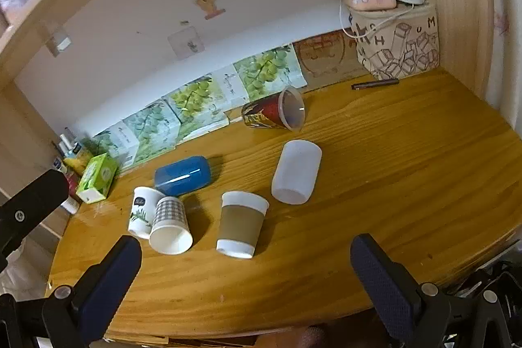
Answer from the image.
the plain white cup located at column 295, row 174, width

roughly 0.060 m

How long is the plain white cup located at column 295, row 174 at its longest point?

roughly 0.099 m

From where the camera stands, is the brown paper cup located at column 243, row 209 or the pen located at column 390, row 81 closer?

the brown paper cup

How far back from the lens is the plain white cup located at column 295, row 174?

roughly 0.352 m

